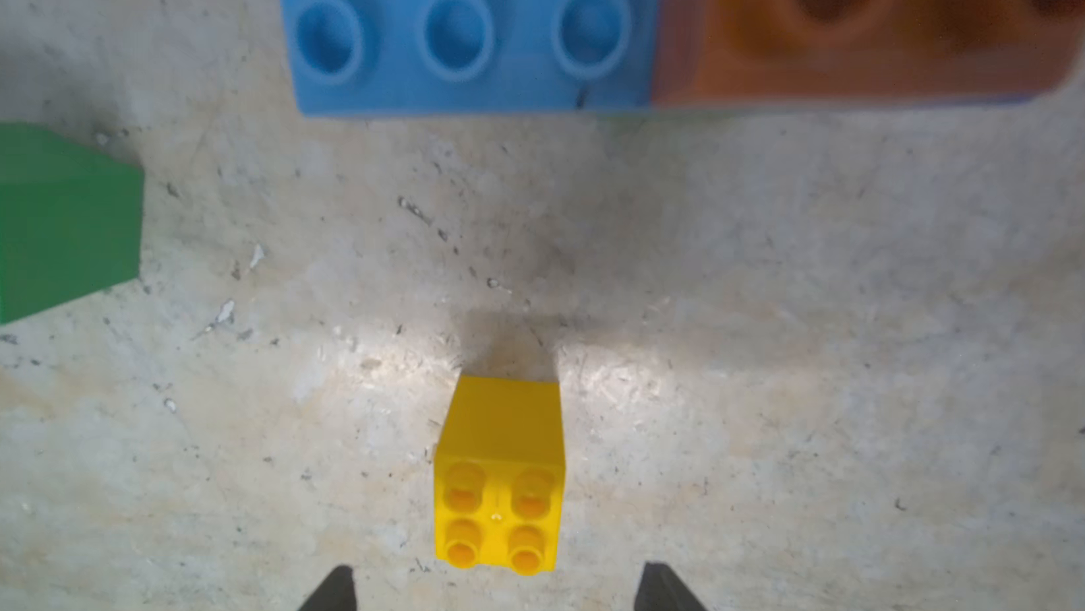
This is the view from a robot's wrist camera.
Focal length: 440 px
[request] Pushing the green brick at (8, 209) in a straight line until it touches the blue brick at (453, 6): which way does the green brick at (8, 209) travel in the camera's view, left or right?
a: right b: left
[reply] a: right
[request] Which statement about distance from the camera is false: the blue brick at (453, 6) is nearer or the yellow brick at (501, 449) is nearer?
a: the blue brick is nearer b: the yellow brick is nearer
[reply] b: the yellow brick is nearer
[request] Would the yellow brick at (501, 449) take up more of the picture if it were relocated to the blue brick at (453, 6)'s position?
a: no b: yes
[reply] b: yes
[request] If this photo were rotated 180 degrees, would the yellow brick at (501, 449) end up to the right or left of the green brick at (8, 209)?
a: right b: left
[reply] b: left
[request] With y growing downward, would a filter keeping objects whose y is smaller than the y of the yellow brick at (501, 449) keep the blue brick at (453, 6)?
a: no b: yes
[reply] b: yes
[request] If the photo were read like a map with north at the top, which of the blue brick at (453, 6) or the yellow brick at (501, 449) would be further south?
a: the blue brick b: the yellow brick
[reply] b: the yellow brick
